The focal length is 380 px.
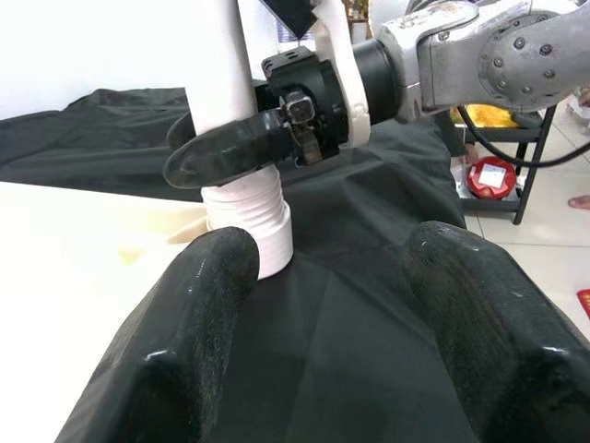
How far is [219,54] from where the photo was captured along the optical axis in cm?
18.8

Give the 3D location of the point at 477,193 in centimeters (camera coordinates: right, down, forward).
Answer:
(65.4, -9.6, 135.9)

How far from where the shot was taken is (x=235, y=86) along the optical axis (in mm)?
195

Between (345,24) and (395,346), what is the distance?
0.179 metres

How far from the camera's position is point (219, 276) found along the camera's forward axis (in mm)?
75

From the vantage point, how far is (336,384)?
20.6 cm

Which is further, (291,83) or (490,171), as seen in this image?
(490,171)

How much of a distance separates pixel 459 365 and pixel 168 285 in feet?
0.188

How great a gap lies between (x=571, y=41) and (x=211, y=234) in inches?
7.35

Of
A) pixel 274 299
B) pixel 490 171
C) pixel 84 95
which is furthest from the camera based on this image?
pixel 490 171

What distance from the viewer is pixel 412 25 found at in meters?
0.194

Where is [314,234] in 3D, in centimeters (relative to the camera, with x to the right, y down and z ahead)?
(1.3, 1.3, 31.2)

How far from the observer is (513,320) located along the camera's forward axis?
0.060 m

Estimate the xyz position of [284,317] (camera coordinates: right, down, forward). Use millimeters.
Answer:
(-10, 65, 248)

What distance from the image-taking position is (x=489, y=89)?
0.647ft

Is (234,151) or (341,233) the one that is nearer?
(234,151)

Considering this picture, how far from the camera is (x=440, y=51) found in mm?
192

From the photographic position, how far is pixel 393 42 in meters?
0.196

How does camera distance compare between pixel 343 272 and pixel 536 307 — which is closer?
pixel 536 307

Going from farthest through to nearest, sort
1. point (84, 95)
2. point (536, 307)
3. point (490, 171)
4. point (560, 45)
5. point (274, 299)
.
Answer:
point (490, 171) > point (84, 95) > point (274, 299) > point (560, 45) > point (536, 307)

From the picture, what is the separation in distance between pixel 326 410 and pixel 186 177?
0.143 m

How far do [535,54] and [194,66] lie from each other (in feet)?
0.548

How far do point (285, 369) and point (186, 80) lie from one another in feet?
0.556
